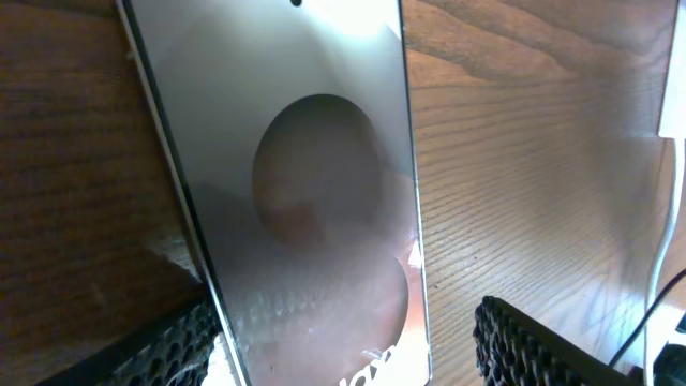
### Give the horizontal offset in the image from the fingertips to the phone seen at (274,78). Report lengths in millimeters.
17 to the left

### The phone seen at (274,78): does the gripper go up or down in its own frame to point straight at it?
up

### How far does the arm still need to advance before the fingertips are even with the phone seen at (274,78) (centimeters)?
2.3

